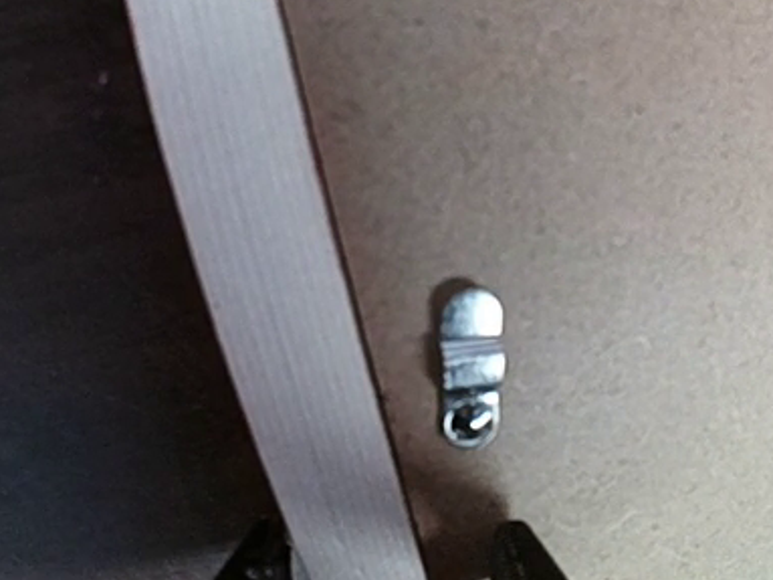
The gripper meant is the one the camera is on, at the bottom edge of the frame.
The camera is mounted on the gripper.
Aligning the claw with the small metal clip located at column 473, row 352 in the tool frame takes 12 millimetres right and 30 millimetres up.
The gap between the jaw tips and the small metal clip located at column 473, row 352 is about 35 millimetres.
